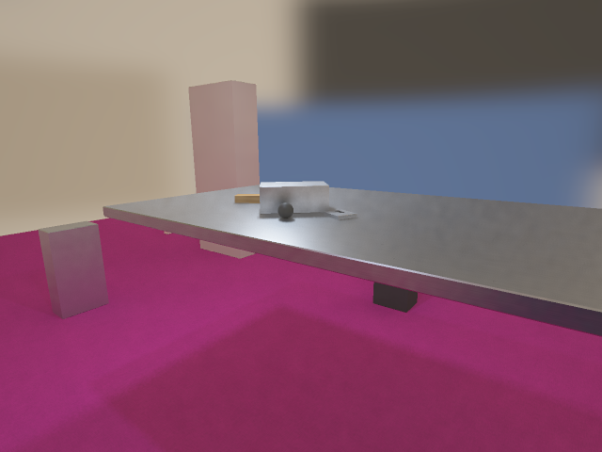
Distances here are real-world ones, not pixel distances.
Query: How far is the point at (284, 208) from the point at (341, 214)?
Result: approx. 134 millimeters
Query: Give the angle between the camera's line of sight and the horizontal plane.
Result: approx. 13°
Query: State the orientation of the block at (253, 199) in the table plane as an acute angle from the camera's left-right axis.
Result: approx. 4°
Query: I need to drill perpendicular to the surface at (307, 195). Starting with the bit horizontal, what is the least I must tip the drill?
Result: approx. 0°
